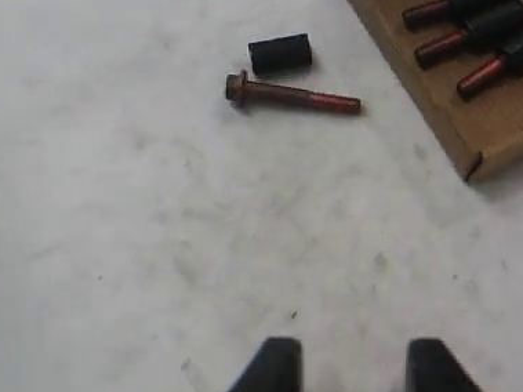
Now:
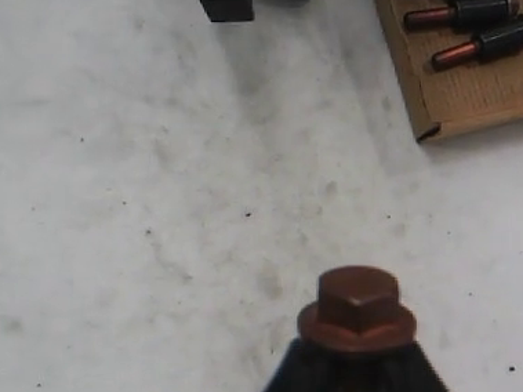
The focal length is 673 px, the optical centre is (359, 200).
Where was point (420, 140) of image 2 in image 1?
[467, 179]
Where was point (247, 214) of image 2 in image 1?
[293, 315]
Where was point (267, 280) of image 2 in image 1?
[333, 385]
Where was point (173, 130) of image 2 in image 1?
[194, 242]
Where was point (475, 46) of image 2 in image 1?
[501, 60]
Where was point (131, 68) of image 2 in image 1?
[138, 189]
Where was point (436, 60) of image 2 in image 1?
[462, 87]
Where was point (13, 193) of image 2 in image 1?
[38, 355]
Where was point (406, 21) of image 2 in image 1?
[418, 58]
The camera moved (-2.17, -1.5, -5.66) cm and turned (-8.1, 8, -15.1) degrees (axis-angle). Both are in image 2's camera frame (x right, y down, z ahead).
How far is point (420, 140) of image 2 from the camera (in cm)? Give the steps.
Match in image 1: (467, 179)
Lens distortion: small
Without the rotation = (467, 179) rotated by (8.1, -8, 15.1) degrees = (388, 101)
Shift in y = 101 - 140 = -39 px
Pixels from centre = 101 - 200 = -99 px
Depth = (focal length × move down - pixels from centre × move ahead) / shift = (673 × (-1.5) - (-99) × (-5.66)) / (-39) = (-1009.5 - 560.34) / (-39) = -1569.84 / (-39) = 40.3 cm
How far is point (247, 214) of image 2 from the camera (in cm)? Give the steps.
Match in image 1: (293, 315)
Lens distortion: small
Without the rotation = (293, 315) rotated by (8.1, -8, 15.1) degrees = (183, 188)
Shift in x = 183 - 247 = -64 px
Pixels from centre = 183 - 359 = -176 px
Depth = (focal length × move right - pixels from centre × move ahead) / shift = (673 × (-2.17) - (-176) × (-5.66)) / (-64) = (-1460.41 - 996.16) / (-64) = -2456.57 / (-64) = 38.4 cm
